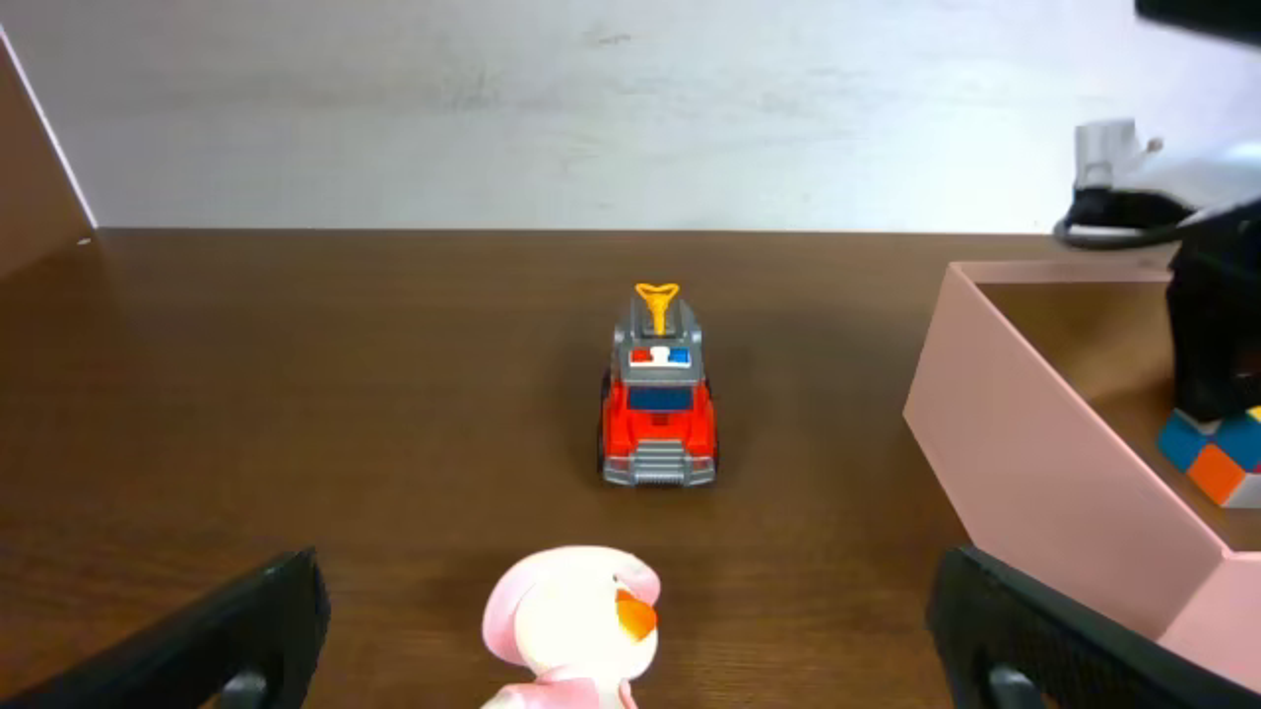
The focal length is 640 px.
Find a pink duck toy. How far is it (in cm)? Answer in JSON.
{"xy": [572, 617], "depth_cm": 22.9}
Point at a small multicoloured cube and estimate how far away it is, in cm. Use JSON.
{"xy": [1210, 451], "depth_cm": 32.8}
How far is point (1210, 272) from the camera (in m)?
0.25
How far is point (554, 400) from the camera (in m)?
0.41
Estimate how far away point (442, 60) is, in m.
0.55
